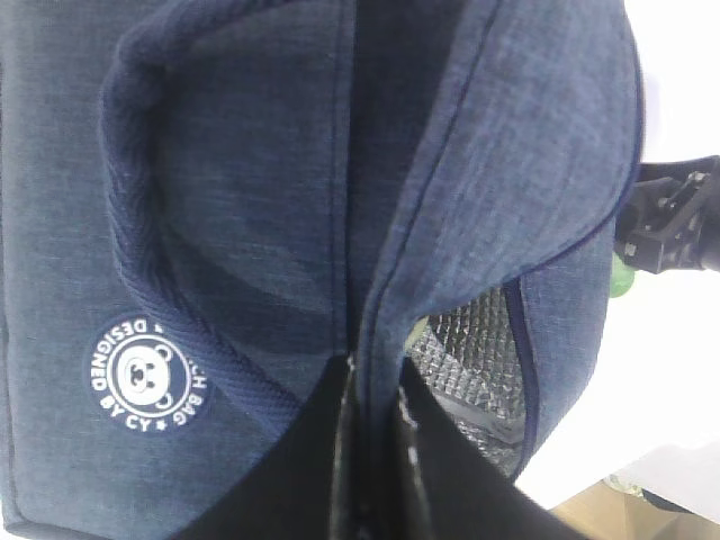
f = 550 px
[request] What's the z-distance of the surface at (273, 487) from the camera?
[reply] around 7.1cm
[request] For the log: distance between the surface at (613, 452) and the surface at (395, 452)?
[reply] around 44.2cm
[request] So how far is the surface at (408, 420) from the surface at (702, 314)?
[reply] around 50.5cm
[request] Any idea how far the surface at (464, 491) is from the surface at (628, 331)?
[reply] around 44.7cm
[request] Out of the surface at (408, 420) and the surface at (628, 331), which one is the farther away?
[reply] the surface at (628, 331)
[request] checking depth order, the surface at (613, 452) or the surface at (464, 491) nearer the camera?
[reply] the surface at (464, 491)
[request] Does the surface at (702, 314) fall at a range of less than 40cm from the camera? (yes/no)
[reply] no
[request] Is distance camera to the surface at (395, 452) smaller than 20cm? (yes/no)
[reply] yes
